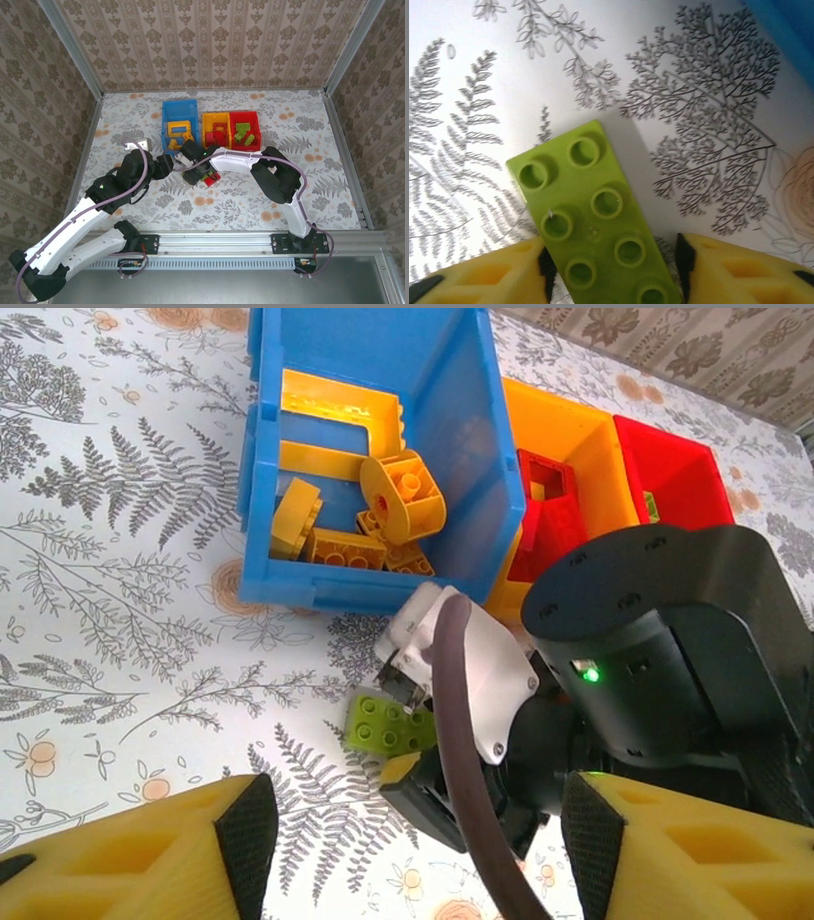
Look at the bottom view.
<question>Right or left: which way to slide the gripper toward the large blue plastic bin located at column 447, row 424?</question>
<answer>right</answer>
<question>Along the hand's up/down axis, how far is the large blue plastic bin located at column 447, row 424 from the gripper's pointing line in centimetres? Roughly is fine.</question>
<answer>4 cm up</answer>
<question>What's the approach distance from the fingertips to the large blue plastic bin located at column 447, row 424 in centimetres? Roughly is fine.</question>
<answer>33 cm</answer>
